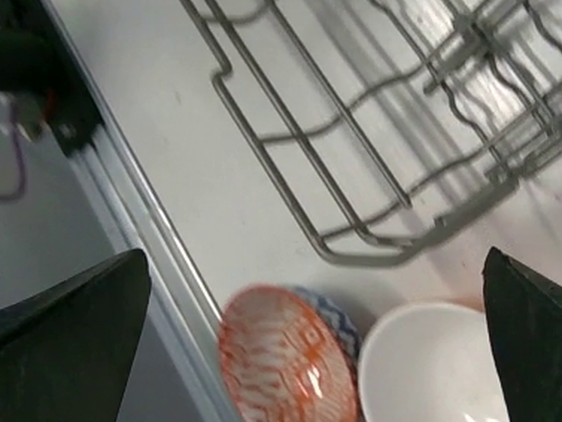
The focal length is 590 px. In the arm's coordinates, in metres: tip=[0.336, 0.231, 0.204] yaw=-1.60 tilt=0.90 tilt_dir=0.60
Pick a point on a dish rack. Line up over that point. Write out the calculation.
Dish rack: at (433, 9)
Spot straight below the gripper: (550, 170)
Offset right in the image ≈ -0.068 m
Offset up in the image ≈ 0.083 m
Image right, in the arm's axes = (cos(yaw), sin(yaw)) = (cos(-1.60), sin(-1.60)) = (-0.029, -1.000)
Image up, in the arm's axes = (-sin(yaw), cos(yaw)) = (1.000, -0.029)
Move = offset right · image right + offset up · image up = -0.068 · (-0.029, -1.000) + 0.083 · (1.000, -0.029) = (0.085, 0.066) m
Target = tip + move = (0.336, 0.231) + (0.085, 0.066) = (0.421, 0.297) m
Distance to move = √(0.085² + 0.066²) = 0.108 m
Lined up before moving (within 0.02 m)? 0.108 ≥ 0.02, so no
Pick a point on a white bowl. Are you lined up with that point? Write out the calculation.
White bowl: at (430, 385)
Spot straight below the gripper: (550, 170)
Offset right in the image ≈ -0.055 m
Offset up in the image ≈ -0.130 m
Image right, in the arm's axes = (cos(yaw), sin(yaw)) = (cos(-1.60), sin(-1.60)) = (-0.029, -1.000)
Image up, in the arm's axes = (-sin(yaw), cos(yaw)) = (1.000, -0.029)
Move = offset right · image right + offset up · image up = -0.055 · (-0.029, -1.000) + (-0.130) · (1.000, -0.029) = (-0.128, 0.059) m
Target = tip + move = (0.336, 0.231) + (-0.128, 0.059) = (0.208, 0.290) m
Distance to move = √((-0.128)² + 0.059²) = 0.141 m
Lined up (within 0.02 m)? 0.141 ≥ 0.02, so no
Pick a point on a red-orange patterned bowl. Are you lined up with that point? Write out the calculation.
Red-orange patterned bowl: at (283, 366)
Spot straight below the gripper: (550, 170)
Offset right in the image ≈ -0.174 m
Offset up in the image ≈ -0.156 m
Image right, in the arm's axes = (cos(yaw), sin(yaw)) = (cos(-1.60), sin(-1.60)) = (-0.029, -1.000)
Image up, in the arm's axes = (-sin(yaw), cos(yaw)) = (1.000, -0.029)
Move = offset right · image right + offset up · image up = -0.174 · (-0.029, -1.000) + (-0.156) · (1.000, -0.029) = (-0.151, 0.179) m
Target = tip + move = (0.336, 0.231) + (-0.151, 0.179) = (0.185, 0.410) m
Distance to move = √((-0.151)² + 0.179²) = 0.234 m
Lined up (within 0.02 m)? 0.234 ≥ 0.02, so no
